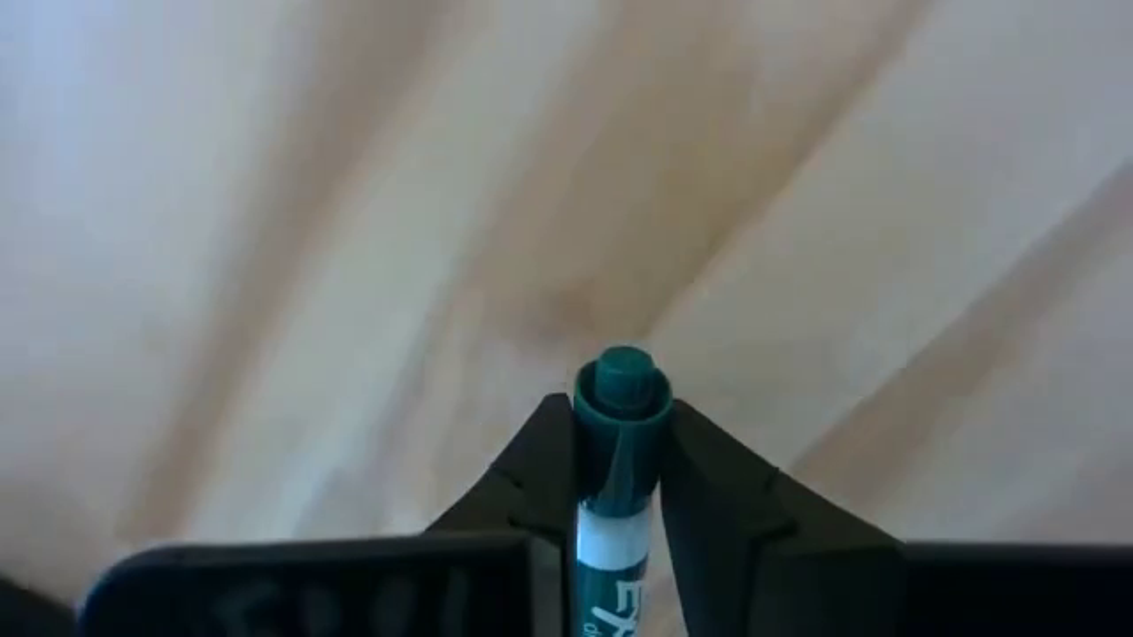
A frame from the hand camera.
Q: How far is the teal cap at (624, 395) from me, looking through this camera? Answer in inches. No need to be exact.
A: It's 3 in away.
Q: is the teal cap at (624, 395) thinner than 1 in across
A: yes
